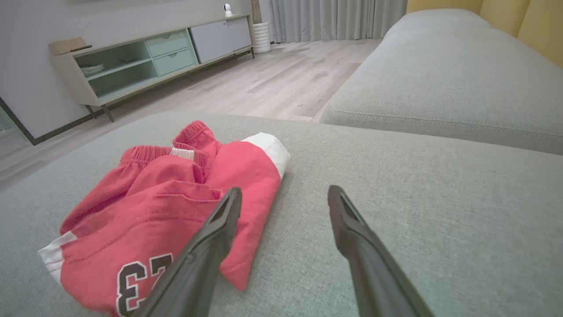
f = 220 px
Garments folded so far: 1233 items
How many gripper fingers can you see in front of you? There are two gripper fingers in view.
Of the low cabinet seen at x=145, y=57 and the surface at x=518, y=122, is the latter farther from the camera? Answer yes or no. no
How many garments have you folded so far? I have folded 1233 items so far.
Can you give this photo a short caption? Crumpled red sportswear rests on a grey sofa in a living room.
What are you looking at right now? I see a red piece of clothing with white trim lying on a grey upholstered seat in front of my gripper, with a low cabinet, a wooden floor and grey curtains in the background.
